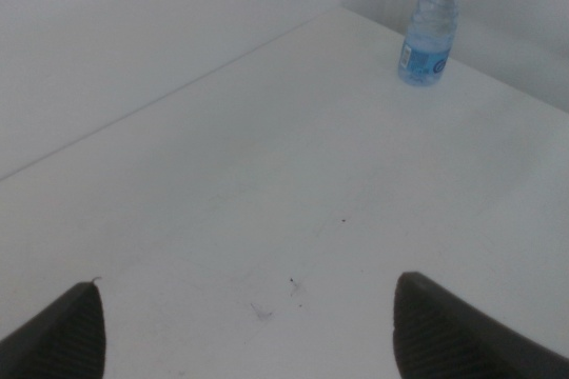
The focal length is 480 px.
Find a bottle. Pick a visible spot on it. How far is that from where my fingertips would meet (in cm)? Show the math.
Where the fingertips would meet: pixel (254, 306), depth ≈ 11.9 cm
Bottle: pixel (427, 47), depth ≈ 64.5 cm
Ahead = object depth - fingertip depth = 64.5 - 11.9 = 52.6 cm
Right of the fingertips ≈ 24.9 cm
Down from the fingertips ≈ -22.3 cm
Straight-line distance = √(ahead² + right² + down²) = √(52.6² + 24.9² + (-22.3)²) = 62.3 cm
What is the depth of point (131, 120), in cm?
69.2
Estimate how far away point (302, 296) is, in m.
0.49
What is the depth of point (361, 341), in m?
0.46
